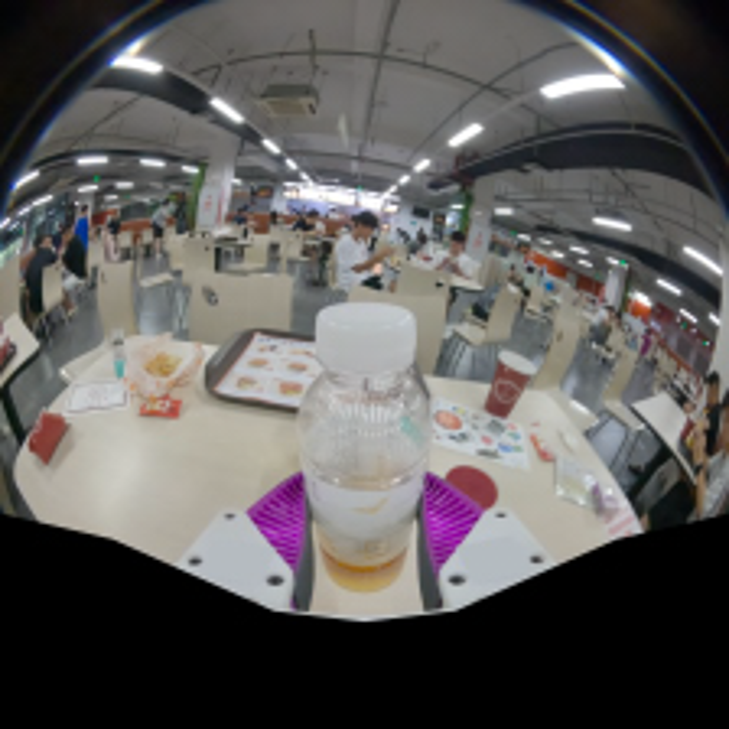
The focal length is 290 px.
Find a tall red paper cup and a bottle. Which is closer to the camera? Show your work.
Tall red paper cup: pixel (512, 375), depth: about 50.9 cm
Bottle: pixel (366, 424), depth: about 9.3 cm
Comparison: 9.3 < 50.9
Closer: bottle
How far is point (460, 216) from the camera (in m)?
6.11
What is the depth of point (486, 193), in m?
5.61
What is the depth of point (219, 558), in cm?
6.4
